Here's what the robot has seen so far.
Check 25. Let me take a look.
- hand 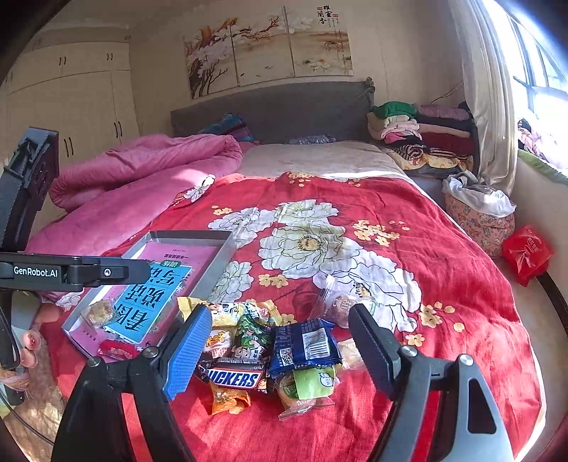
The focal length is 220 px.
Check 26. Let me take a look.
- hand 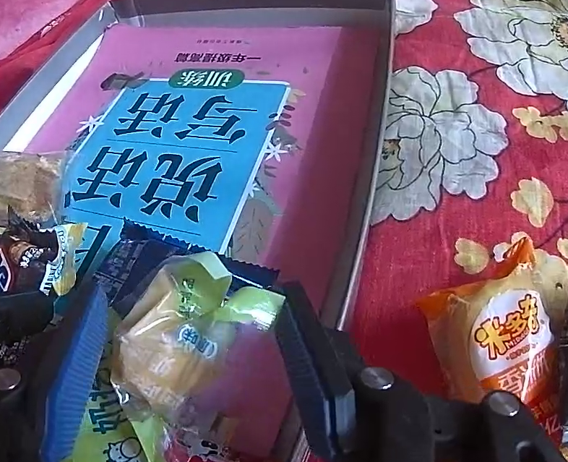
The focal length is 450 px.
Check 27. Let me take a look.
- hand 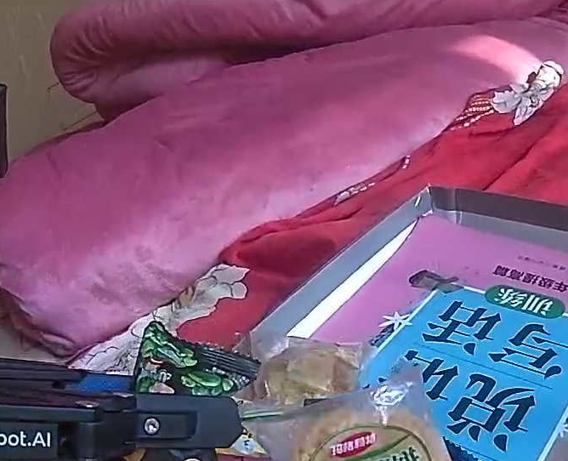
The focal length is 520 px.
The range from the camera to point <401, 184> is 44.6 cm.
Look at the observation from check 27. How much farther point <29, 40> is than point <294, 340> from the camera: 164.6 cm.
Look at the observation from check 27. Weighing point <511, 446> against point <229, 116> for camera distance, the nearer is point <511, 446>.
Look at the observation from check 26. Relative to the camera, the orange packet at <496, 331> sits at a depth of 12.6 cm.
